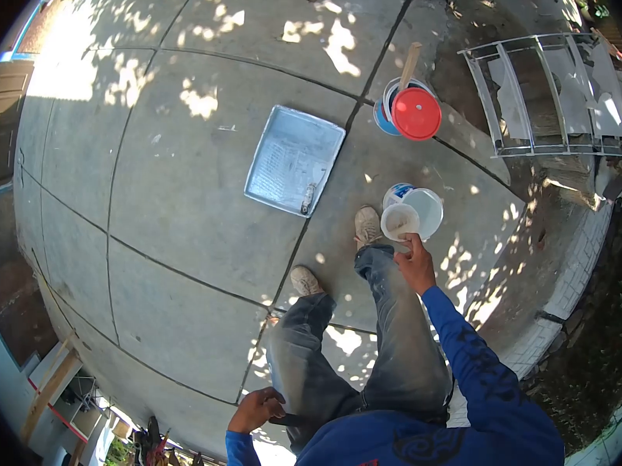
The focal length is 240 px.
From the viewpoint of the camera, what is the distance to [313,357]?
0.560 metres

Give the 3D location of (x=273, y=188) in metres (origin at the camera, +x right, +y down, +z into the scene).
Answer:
(-0.140, -0.167, 0.885)

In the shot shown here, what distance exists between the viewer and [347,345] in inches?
44.82

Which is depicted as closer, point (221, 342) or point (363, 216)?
point (363, 216)

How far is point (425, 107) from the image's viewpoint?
2.067 feet

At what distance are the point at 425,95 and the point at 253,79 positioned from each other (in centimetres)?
61.9

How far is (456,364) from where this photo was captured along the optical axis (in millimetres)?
338

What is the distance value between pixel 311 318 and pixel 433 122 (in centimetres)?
76.6

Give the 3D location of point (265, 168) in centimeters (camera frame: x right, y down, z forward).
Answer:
(-16.8, -23.6, 85.5)

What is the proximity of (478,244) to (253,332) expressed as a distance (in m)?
1.213

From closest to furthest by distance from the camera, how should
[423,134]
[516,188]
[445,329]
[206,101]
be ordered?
[445,329], [423,134], [206,101], [516,188]

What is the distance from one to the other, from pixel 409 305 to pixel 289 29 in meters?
1.046

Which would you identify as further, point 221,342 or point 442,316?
point 221,342

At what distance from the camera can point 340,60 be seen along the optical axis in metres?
0.742

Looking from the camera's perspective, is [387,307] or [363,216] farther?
[363,216]

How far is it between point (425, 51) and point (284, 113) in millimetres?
659

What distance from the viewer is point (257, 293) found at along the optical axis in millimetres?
1039

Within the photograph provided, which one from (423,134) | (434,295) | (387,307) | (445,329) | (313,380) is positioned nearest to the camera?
(445,329)

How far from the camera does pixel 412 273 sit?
47.7cm

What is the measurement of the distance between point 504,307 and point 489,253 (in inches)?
20.48

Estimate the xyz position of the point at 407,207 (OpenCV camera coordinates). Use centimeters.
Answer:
(23.9, -6.3, 56.1)

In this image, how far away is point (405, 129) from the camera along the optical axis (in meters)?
0.660

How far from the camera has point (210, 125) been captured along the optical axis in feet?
2.690
